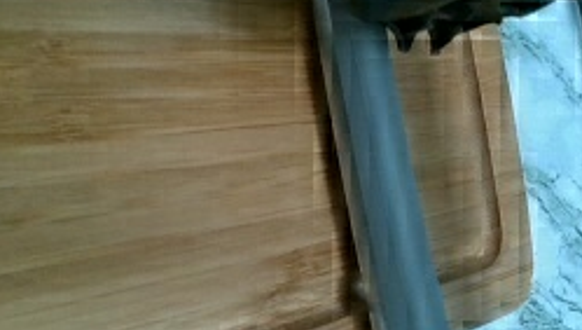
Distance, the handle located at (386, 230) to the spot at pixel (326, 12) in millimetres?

My estimate is 54 millimeters.

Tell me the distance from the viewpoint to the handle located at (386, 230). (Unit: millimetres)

Somewhere near 163 millimeters.

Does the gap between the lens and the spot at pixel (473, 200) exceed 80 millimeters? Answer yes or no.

Yes.

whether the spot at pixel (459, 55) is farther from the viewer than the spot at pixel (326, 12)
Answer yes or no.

Yes.

